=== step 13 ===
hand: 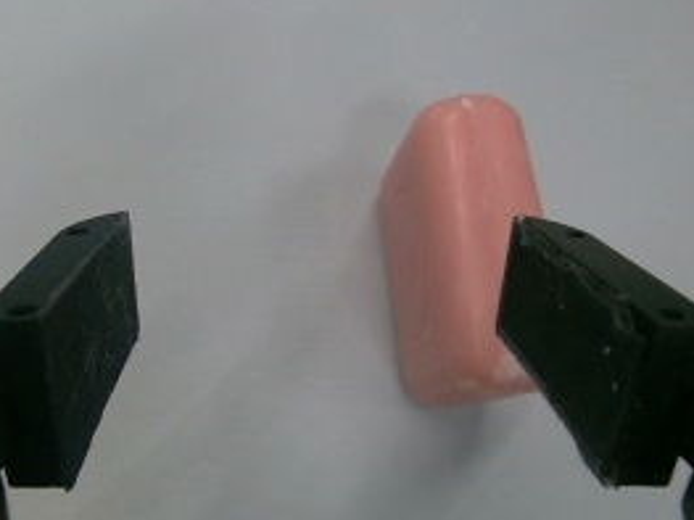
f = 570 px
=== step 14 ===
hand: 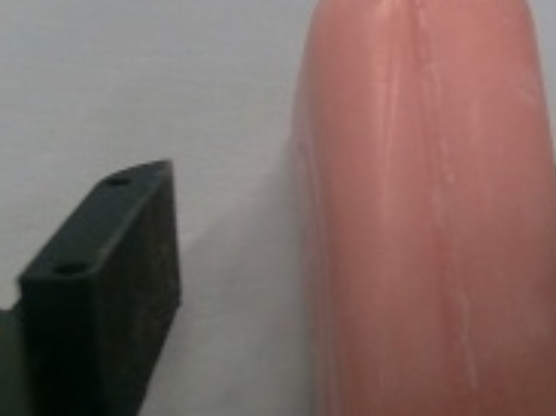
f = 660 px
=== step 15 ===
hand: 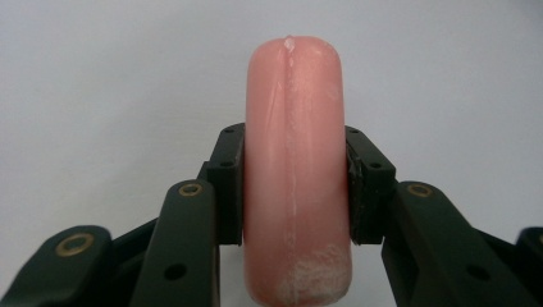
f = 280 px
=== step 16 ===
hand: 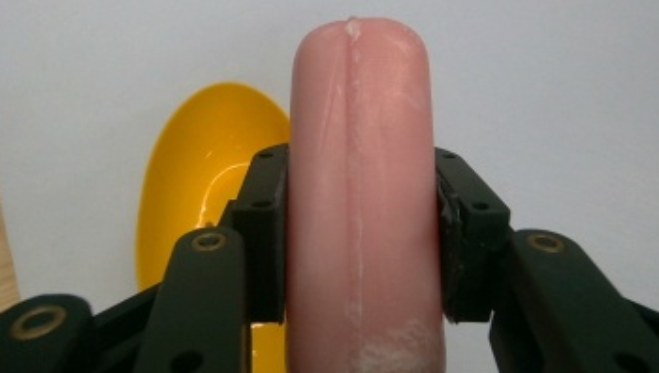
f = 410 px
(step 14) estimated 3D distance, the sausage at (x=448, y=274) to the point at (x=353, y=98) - 1 in
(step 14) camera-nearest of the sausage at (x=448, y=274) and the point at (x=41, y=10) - The sausage at (x=448, y=274)
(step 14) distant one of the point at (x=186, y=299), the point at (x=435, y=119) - The point at (x=186, y=299)
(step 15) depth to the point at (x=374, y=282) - 5 in
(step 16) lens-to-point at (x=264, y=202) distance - 3 in
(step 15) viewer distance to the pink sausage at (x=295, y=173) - 3 in
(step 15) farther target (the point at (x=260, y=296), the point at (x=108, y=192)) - The point at (x=108, y=192)
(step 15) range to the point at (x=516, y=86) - 7 in
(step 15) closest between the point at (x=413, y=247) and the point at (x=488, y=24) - The point at (x=413, y=247)
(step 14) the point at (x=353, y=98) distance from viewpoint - 3 in
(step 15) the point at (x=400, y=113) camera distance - 6 in
